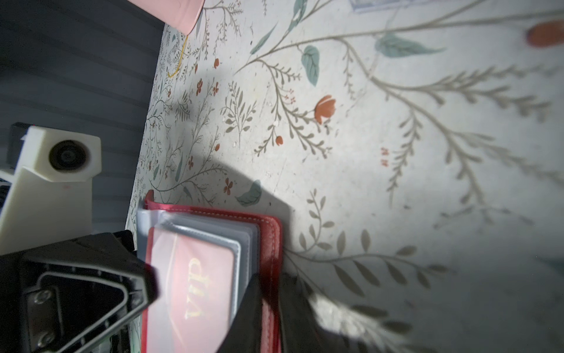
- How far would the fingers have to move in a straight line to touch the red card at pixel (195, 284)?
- 0.042 metres.
